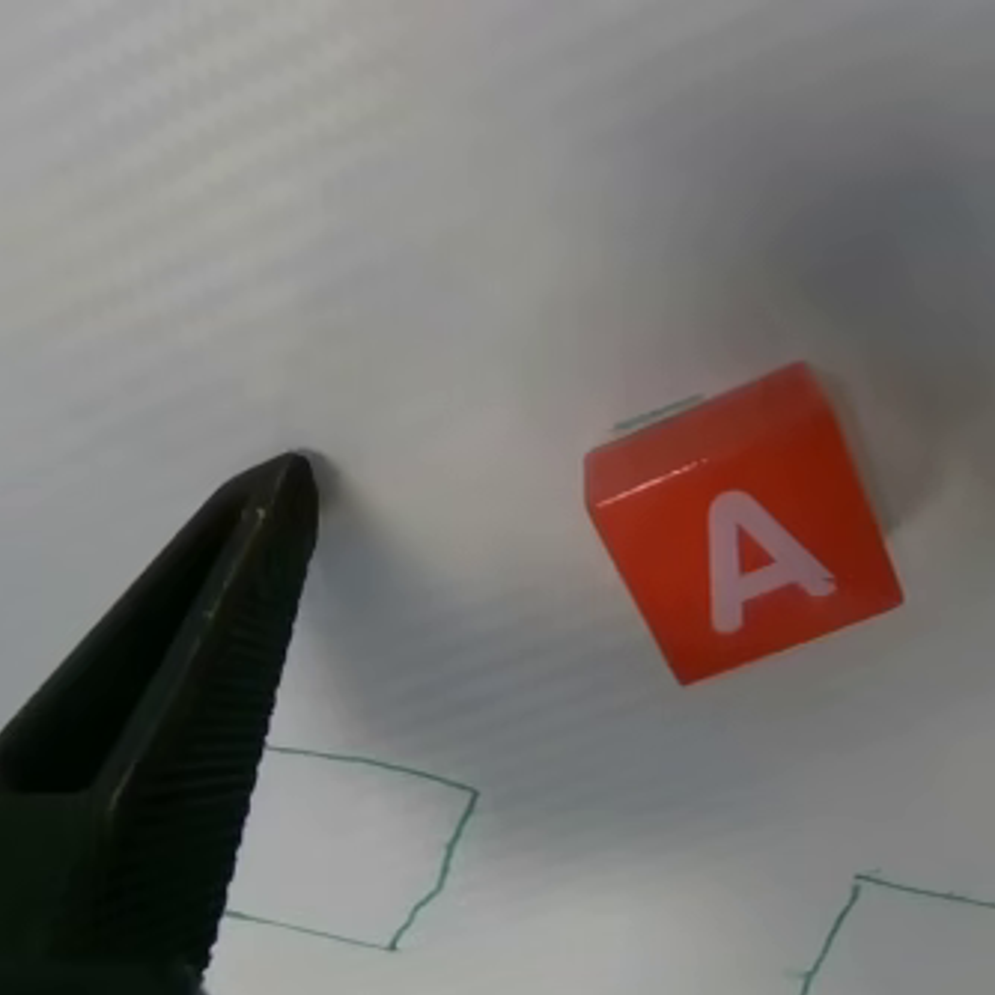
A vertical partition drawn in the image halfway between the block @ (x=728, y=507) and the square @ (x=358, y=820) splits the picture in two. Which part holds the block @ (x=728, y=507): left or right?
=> right
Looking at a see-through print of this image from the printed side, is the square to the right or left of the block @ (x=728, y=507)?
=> left
